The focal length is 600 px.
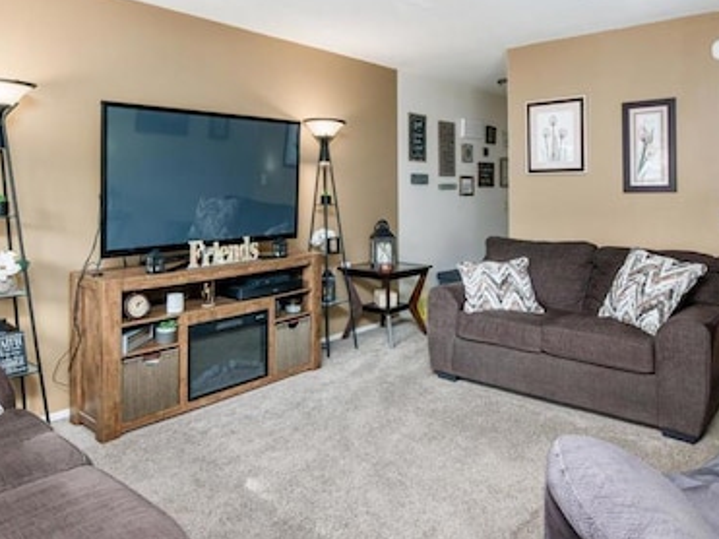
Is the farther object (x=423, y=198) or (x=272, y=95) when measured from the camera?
(x=423, y=198)

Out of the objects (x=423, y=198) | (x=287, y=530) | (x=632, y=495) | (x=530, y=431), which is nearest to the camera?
(x=632, y=495)

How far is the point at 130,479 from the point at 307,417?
1.03m

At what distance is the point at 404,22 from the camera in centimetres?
409

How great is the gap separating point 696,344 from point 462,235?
140 inches

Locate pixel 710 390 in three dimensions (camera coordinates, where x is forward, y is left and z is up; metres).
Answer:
(3.07, -1.80, -0.62)

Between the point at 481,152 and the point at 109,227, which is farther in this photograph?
the point at 481,152

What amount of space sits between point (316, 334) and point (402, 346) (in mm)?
949

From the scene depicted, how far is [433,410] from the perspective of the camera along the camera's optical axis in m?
3.52

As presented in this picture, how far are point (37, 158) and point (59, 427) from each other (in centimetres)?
147

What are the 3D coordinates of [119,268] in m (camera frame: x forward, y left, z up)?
(3.60, 1.43, 0.00)

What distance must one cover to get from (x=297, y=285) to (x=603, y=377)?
6.76 feet

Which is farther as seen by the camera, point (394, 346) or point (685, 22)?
point (394, 346)

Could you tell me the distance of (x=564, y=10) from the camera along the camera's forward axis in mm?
3878

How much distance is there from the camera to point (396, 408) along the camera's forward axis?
356cm

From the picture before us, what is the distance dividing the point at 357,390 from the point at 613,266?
6.06ft

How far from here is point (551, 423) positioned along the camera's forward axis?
3.29m

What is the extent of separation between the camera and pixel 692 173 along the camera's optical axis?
4032 mm

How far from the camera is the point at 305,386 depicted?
13.1ft

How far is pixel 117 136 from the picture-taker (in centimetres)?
341

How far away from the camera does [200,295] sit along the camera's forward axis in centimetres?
384

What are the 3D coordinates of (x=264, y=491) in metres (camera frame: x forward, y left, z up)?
(2.56, 0.40, -0.95)

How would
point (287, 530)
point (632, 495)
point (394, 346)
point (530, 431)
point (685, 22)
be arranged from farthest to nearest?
point (394, 346)
point (685, 22)
point (530, 431)
point (287, 530)
point (632, 495)
